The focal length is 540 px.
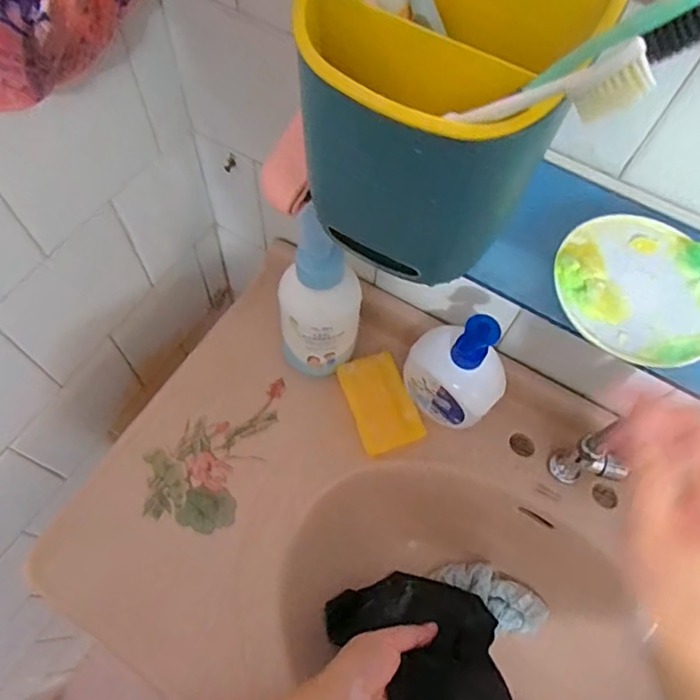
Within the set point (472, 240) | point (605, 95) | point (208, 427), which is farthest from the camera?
point (208, 427)

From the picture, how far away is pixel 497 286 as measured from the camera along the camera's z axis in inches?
12.62

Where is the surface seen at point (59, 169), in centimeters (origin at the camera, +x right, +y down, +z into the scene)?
(-24.4, -15.2, 45.2)

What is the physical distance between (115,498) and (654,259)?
497mm

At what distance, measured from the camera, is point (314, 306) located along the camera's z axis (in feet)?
1.690

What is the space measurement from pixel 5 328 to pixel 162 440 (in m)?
0.176

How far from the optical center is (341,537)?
0.571 m

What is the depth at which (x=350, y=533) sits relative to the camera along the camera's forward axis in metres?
0.575

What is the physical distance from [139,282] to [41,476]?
0.252 m

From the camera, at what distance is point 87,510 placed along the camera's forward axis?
0.512 meters

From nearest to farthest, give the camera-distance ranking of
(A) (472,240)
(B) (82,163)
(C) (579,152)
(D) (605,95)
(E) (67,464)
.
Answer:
(D) (605,95), (A) (472,240), (C) (579,152), (B) (82,163), (E) (67,464)

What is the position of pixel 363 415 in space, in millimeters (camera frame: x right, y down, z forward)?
(14, 69, 565)

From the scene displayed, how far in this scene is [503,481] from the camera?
0.583 meters

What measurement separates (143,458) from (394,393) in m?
0.266

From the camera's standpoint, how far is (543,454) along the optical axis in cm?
56.9

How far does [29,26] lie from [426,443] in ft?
1.566

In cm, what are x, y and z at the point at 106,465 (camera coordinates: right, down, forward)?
(-24.5, 11.6, 54.1)

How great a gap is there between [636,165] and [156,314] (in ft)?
1.777

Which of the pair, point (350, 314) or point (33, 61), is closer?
point (33, 61)

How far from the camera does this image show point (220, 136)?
0.596m

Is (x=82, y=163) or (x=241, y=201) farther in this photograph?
(x=241, y=201)

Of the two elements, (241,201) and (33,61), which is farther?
(241,201)

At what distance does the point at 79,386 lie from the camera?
0.601 m
